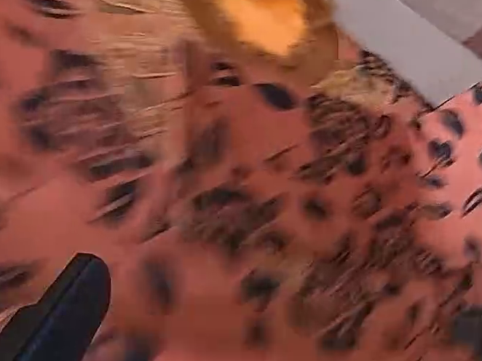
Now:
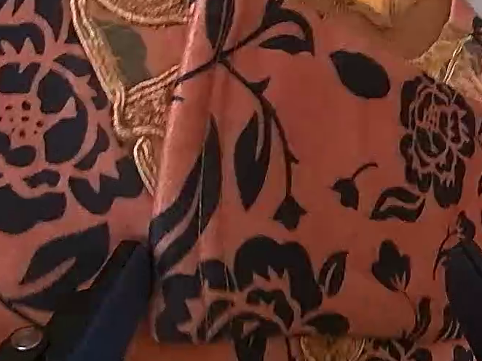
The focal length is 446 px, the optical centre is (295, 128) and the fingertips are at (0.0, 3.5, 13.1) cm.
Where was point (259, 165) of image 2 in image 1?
[218, 148]
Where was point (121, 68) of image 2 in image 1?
[135, 100]
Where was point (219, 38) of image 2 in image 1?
[186, 82]
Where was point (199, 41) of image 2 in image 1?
[176, 84]
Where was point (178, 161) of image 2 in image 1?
[173, 146]
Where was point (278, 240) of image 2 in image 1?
[234, 187]
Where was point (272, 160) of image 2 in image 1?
[227, 146]
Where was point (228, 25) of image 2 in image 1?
[190, 75]
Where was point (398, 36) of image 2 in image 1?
[300, 70]
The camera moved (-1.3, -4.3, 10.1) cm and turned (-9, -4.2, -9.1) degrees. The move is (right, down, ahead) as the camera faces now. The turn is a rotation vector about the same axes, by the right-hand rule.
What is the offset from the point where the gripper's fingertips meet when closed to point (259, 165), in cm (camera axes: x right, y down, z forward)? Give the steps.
Same point in image 1: (218, 148)
Lens distortion: small
Corrected for the turn = (218, 148) rotated by (9, 4.2, 9.1) degrees = (254, 68)
Parallax in y = 68 - 165 = -97 px
Pixels from centre = 68 - 128 = -60 px
Depth = (focal length * move down - pixels from centre * move ahead) / parallax = (446 * (-4.3) - (-60) * 10.1) / (-97) = (-1917.8 - (-606)) / (-97) = -1311.8 / (-97) = 13.5 cm
Right of the camera = (x - centre x) * depth / focal length = (259 - 295) * 13.5 / 446 = -1.1 cm
Down from the camera = (y - centre y) * depth / focal length = (165 - 128) * 13.5 / 446 = 1.1 cm
From the fingertips = (right, down, depth) - fingertips = (-1.1, 1.1, 13.5) - (0.0, 3.5, 13.1) = (-1.1, -2.4, 0.4) cm
Between the fingers? no
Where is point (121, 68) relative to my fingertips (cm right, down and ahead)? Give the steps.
Same point in image 1: (135, 100)
Lens distortion: noticeable, but triangulation still works here
Corrected for the turn = (135, 100) rotated by (9, 4.2, 9.1) degrees = (179, 7)
Parallax in y = 7 - 68 = -61 px
Pixels from centre = 7 - 128 = -121 px
Depth = (focal length * move down - pixels from centre * move ahead) / parallax = (446 * (-4.3) - (-121) * 10.1) / (-61) = (-1917.8 - (-1222.1)) / (-61) = -695.7 / (-61) = 11.4 cm
Right of the camera: about -4.8 cm
Down from the camera: about -1.7 cm
From the fingertips = (right, down, depth) - fingertips = (-4.8, -1.7, 11.4) - (0.0, 3.5, 13.1) = (-4.8, -5.2, -1.7) cm
Between the fingers? no
